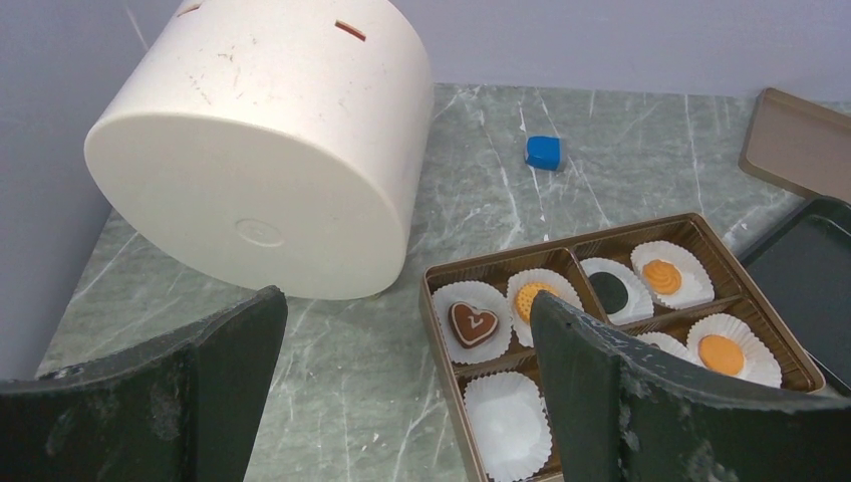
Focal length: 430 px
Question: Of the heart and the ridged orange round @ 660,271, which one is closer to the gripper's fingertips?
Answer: the heart

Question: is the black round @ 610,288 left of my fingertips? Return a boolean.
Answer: false

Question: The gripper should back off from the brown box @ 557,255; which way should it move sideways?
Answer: left

